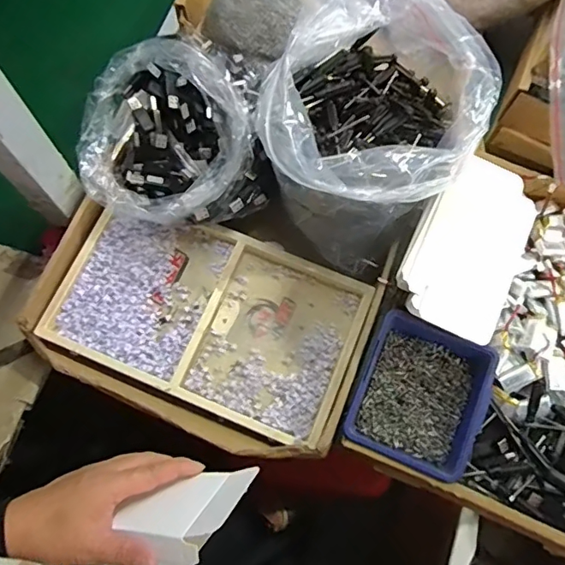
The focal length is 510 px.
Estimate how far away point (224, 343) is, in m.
0.568
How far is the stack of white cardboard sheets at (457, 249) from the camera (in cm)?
49.4
